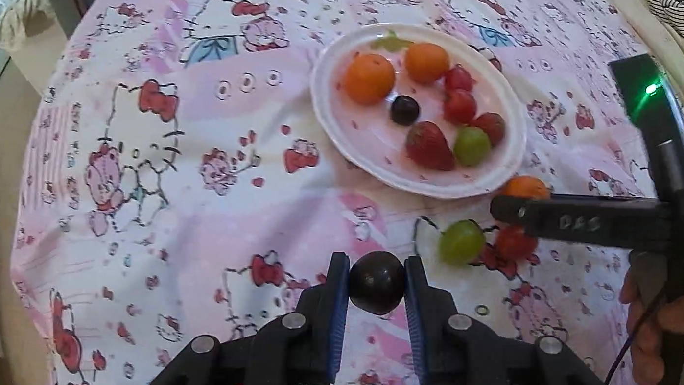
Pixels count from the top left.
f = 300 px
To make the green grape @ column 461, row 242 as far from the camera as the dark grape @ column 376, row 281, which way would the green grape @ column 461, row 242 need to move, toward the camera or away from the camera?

toward the camera

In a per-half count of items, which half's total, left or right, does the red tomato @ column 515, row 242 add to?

right

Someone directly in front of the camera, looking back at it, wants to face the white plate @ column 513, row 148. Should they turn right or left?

left

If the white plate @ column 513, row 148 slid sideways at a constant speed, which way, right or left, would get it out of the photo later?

left

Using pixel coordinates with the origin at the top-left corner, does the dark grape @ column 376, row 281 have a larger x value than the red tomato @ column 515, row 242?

no

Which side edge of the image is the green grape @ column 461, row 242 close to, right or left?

right

